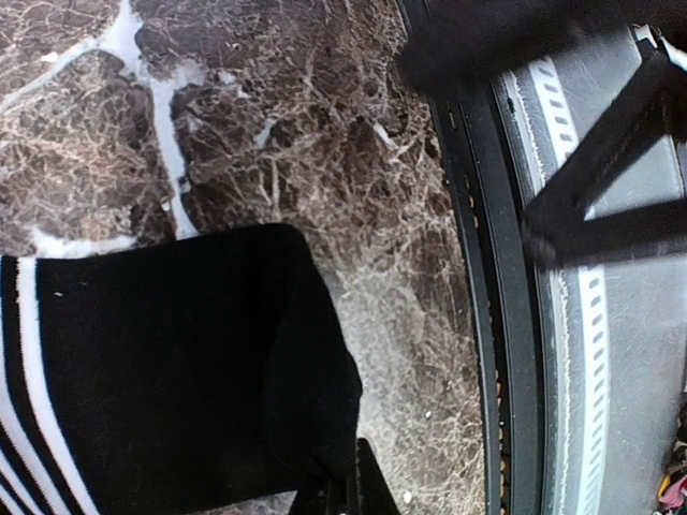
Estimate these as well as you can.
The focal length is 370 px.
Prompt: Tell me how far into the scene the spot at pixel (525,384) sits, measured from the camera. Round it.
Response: 6 in.

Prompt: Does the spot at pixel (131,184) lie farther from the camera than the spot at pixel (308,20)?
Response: No.

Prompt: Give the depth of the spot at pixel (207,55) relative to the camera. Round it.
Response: 4 in.

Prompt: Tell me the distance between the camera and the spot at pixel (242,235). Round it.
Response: 4 in.

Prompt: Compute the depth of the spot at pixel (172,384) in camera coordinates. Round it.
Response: 3 in.

